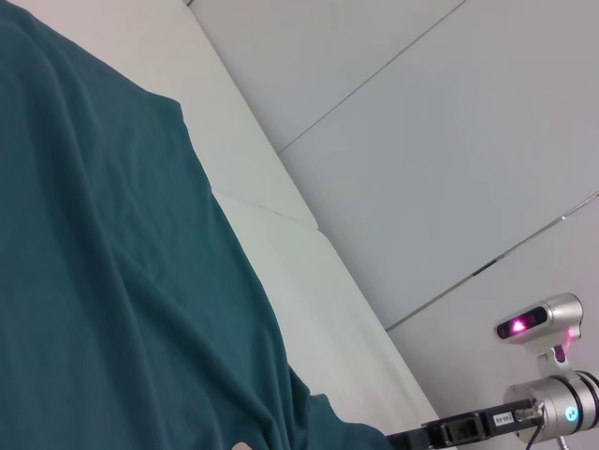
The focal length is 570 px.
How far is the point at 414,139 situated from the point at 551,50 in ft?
0.798

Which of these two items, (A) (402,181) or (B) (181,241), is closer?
(B) (181,241)

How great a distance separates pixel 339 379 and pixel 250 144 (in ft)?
1.469

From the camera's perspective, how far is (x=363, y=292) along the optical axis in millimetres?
968

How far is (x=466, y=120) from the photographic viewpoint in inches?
36.65

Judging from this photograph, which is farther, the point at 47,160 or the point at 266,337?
the point at 266,337

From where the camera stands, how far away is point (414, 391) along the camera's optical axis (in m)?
0.843

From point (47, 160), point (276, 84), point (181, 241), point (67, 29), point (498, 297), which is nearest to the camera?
point (47, 160)

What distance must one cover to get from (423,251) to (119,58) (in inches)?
21.51

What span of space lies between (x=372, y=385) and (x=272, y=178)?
0.369 metres

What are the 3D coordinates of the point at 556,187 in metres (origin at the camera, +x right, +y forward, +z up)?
(0.394, 0.864, 0.063)

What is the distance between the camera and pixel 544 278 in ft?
2.821

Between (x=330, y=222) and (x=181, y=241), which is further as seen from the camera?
(x=330, y=222)

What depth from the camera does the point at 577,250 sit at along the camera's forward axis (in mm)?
845

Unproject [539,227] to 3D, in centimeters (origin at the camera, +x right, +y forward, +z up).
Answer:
(37.2, 86.9, 0.3)

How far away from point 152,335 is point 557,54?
0.782 m

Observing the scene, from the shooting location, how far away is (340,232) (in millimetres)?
999

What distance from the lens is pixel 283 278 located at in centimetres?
67.9

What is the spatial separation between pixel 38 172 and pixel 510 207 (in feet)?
2.313

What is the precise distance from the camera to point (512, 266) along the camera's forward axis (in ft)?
2.885

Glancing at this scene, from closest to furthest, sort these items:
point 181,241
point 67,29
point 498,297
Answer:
point 181,241
point 67,29
point 498,297

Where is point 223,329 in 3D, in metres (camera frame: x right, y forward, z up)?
(-0.057, 0.464, -0.082)

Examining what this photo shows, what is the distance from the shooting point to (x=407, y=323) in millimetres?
935
